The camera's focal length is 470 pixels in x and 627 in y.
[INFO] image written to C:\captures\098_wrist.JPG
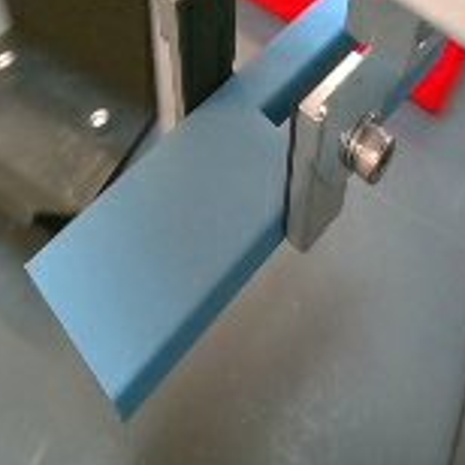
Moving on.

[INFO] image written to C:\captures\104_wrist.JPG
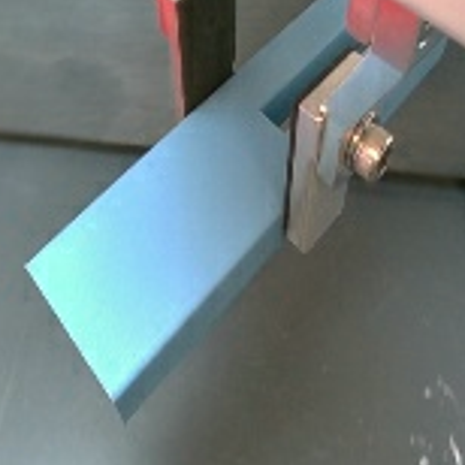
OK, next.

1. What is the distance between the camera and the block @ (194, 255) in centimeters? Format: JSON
{"estimate_cm": 13.1}
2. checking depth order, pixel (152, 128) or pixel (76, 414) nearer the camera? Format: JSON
{"estimate": "pixel (76, 414)"}
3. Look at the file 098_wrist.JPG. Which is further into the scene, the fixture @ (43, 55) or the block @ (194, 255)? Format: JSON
{"estimate": "fixture"}
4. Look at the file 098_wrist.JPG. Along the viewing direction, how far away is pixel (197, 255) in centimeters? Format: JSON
{"estimate_cm": 12.4}
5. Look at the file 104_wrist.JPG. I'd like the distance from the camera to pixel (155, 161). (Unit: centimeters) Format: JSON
{"estimate_cm": 14.5}
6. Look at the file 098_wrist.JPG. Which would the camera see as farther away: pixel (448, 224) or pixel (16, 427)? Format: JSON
{"estimate": "pixel (448, 224)"}
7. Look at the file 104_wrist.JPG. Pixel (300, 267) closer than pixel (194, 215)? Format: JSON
{"estimate": false}
